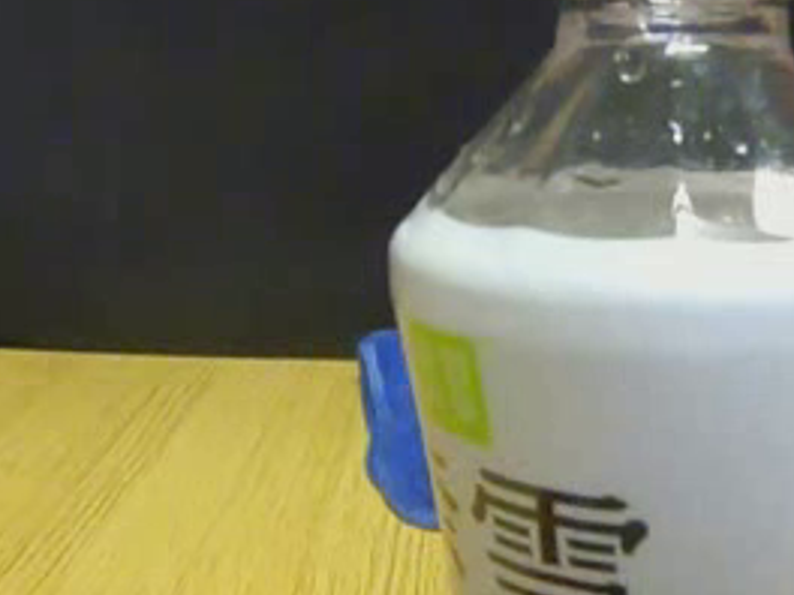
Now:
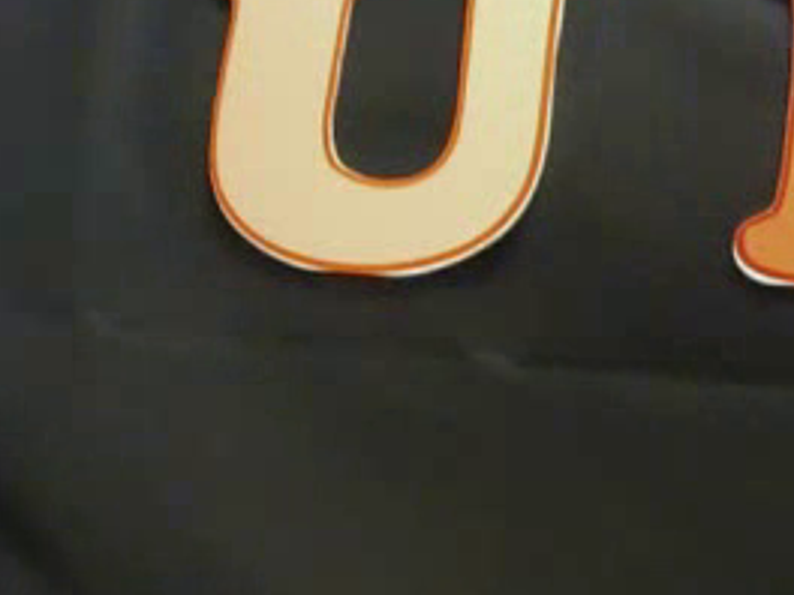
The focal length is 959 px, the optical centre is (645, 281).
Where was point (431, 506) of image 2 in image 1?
[171, 35]
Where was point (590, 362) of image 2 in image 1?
out of view
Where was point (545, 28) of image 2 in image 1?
out of view
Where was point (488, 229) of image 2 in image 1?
out of view
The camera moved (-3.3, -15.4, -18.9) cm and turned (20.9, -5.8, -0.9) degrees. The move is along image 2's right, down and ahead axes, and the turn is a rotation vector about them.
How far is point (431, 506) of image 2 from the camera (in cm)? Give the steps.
Match in image 1: (171, 35)
Lens distortion: too large to triangulate
Depth ~ 63.1 cm
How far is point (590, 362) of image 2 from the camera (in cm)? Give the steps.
Match in image 1: out of view, so can't triangulate
Depth ~ 63.2 cm
